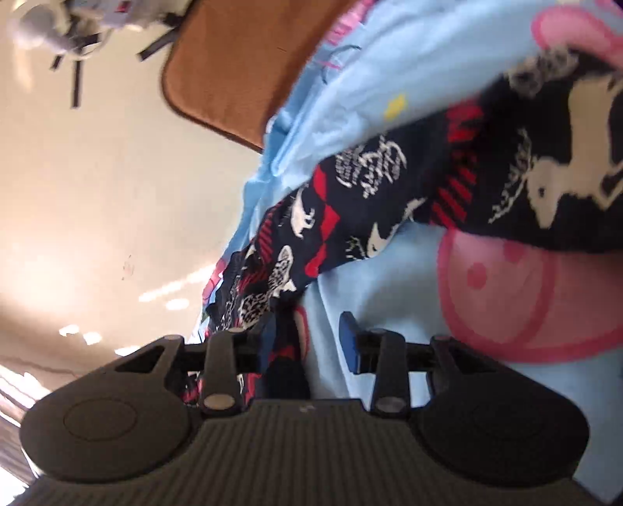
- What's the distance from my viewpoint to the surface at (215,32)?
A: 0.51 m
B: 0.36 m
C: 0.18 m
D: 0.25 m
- D
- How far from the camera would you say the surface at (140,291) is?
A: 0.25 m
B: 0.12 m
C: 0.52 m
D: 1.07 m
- C
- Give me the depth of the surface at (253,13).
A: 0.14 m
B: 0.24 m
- B
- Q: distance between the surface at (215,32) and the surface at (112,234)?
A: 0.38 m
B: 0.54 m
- A
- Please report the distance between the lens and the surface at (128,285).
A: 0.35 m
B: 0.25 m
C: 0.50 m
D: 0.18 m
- C
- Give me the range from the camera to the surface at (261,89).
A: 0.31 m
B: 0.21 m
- A
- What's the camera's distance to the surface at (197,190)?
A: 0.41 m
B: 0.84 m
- A
